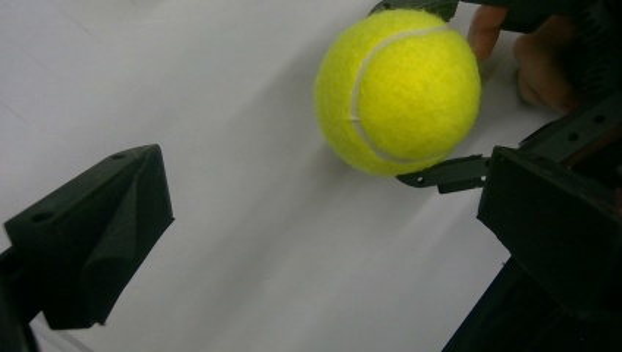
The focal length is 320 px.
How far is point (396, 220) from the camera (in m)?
0.199
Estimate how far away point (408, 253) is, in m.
0.199
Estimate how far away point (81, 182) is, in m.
0.064
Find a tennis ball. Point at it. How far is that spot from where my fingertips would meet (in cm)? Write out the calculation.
Where the fingertips would meet: pixel (325, 162), depth ≈ 10.8 cm
Tennis ball: pixel (398, 88), depth ≈ 10.8 cm
Forward = object depth - fingertip depth = 10.8 - 10.8 = 0.0 cm
Right of the fingertips ≈ 2.5 cm
Down from the fingertips ≈ -2.5 cm
Distance = √(forward² + right² + down²) = √(0.0² + 2.5² + (-2.5)²) = 3.5 cm
